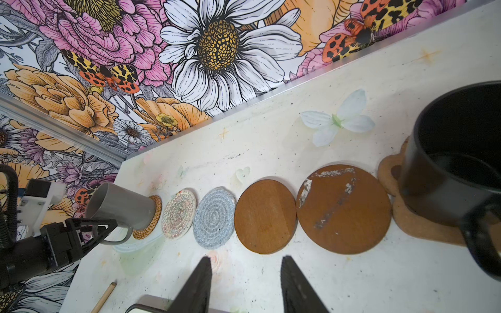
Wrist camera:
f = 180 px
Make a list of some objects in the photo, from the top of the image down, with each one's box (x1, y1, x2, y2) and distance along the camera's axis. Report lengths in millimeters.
- brown wooden coaster: [378, 138, 501, 251]; 190 mm
- brown wooden coaster: [296, 165, 391, 254]; 224 mm
- brown wooden coaster: [234, 179, 297, 254]; 274 mm
- gray woven coaster: [193, 187, 236, 249]; 331 mm
- multicolored woven coaster: [162, 189, 196, 239]; 391 mm
- brown wooden coaster: [133, 195, 162, 240]; 443 mm

